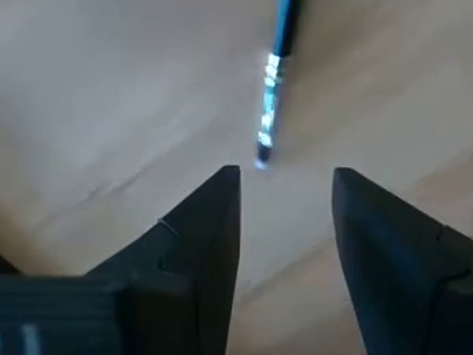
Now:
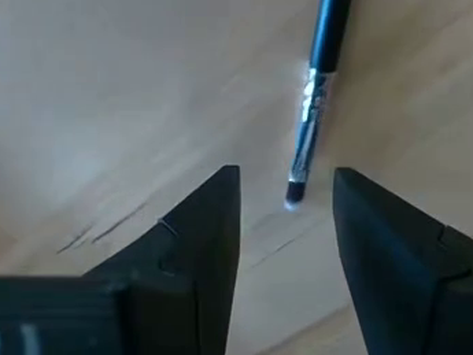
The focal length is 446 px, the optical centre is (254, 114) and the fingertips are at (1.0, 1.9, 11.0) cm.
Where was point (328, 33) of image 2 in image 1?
[285, 25]
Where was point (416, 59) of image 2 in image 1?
[353, 52]
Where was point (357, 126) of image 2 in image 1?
[310, 103]
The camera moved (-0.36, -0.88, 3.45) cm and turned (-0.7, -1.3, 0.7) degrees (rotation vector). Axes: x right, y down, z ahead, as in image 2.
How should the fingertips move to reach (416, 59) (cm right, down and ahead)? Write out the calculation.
Match in image 1: (353, 52)
Lens distortion: small
With the camera's turn undone = (353, 52) rotated by (0.7, 1.3, -0.7) degrees = (363, 45)
Disparity in x = 363 - 416 = -53 px
Pixels from centre = 363 - 254 = 109 px
Depth = (focal length * move right - pixels from centre * move ahead) / disparity = (446 * (-0.36) - 109 * 3.45) / (-53) = (-160.56 - 376.05) / (-53) = -536.61 / (-53) = 10.1 cm
Right of the camera = (x - centre x) * depth / focal length = (416 - 254) * 10.1 / 446 = 3.7 cm
Down from the camera = (y - centre y) * depth / focal length = (59 - 114) * 10.1 / 446 = -1.2 cm
From the fingertips = (right, down, depth) - fingertips = (3.7, -1.2, 10.1) - (1.0, 1.9, 11.0) = (2.7, -3.1, -0.9) cm
Between the fingers? no
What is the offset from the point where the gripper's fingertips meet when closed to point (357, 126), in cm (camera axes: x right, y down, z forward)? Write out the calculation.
Match in image 1: (310, 103)
Lens distortion: small
With the camera's turn undone = (310, 103) rotated by (0.7, 1.3, -0.7) degrees = (320, 97)
Disparity in x = 320 - 357 = -37 px
Pixels from centre = 320 - 254 = 66 px
Depth = (focal length * move right - pixels from centre * move ahead) / disparity = (446 * (-0.36) - 66 * 3.45) / (-37) = (-160.56 - 227.7) / (-37) = -388.26 / (-37) = 10.5 cm
Right of the camera = (x - centre x) * depth / focal length = (357 - 254) * 10.5 / 446 = 2.4 cm
Down from the camera = (y - centre y) * depth / focal length = (126 - 114) * 10.5 / 446 = 0.3 cm
From the fingertips = (right, down, depth) - fingertips = (2.4, 0.3, 10.5) - (1.0, 1.9, 11.0) = (1.4, -1.6, -0.5) cm
Between the fingers? maybe
